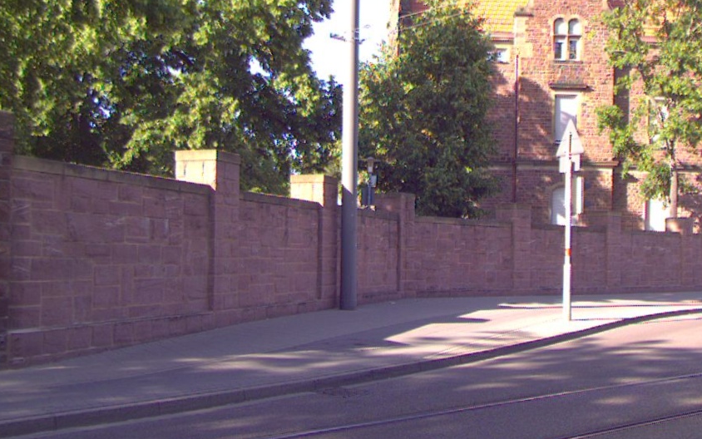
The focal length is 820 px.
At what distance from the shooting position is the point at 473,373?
32.3 feet

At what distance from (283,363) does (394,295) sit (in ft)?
33.3

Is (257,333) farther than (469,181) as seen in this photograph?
No

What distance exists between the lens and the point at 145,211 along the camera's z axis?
11477 mm

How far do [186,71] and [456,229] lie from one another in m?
14.5

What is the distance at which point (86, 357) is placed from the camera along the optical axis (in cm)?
960

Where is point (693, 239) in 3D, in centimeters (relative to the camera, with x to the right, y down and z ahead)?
(1318, 75, 3141)

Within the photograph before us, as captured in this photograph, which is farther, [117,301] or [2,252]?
[117,301]

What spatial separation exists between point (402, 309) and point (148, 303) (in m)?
6.07

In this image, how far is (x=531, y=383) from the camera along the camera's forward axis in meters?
9.19

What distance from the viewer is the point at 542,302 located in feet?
63.9

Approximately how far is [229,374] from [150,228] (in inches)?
140

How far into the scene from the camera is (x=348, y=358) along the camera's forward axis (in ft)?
33.1

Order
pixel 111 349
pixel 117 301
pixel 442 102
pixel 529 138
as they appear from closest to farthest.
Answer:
pixel 111 349 < pixel 117 301 < pixel 442 102 < pixel 529 138

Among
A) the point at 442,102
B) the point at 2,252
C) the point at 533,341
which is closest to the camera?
the point at 2,252

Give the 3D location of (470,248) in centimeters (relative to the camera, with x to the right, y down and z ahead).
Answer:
(338, 80, 2323)

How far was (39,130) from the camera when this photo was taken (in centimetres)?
3694

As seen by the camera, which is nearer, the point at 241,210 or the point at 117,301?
the point at 117,301

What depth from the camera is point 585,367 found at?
1045 cm

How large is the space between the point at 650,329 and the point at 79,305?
10254 millimetres

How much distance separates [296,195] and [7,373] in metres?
8.02

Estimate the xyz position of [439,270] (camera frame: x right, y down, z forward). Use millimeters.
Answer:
(2426, 1350, 22397)

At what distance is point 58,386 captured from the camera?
786 centimetres
